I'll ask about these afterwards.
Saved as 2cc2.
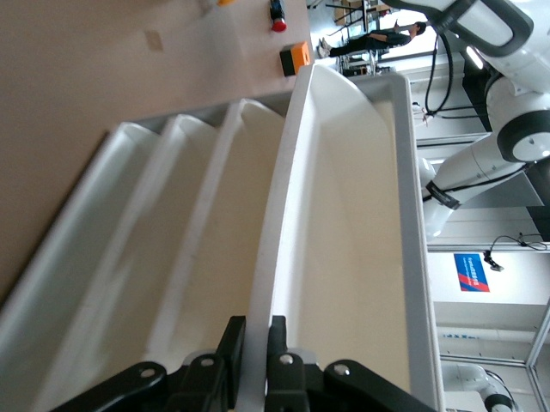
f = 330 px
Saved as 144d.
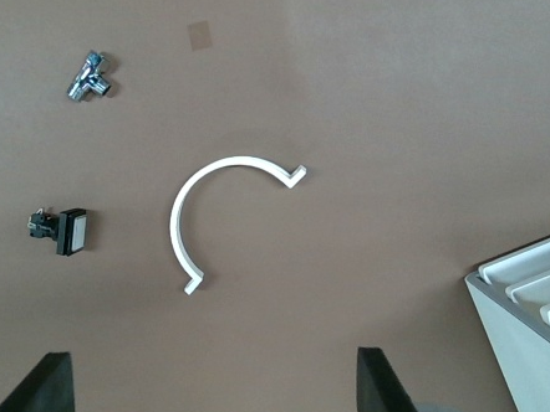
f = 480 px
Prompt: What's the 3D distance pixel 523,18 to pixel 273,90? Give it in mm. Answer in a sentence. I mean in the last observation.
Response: In the real scene, pixel 523,18 and pixel 273,90 are separated by 290 mm, point to point.

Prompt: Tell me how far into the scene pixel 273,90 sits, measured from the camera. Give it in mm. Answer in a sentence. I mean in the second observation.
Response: The distance from the camera to pixel 273,90 comes out to 542 mm.

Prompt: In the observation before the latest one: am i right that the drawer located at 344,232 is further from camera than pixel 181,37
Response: Nope

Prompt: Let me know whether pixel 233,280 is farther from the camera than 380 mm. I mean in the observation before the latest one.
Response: Nope

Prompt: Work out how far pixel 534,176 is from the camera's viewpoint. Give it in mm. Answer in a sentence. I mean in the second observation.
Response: Pixel 534,176 appears at a camera distance of 573 mm.

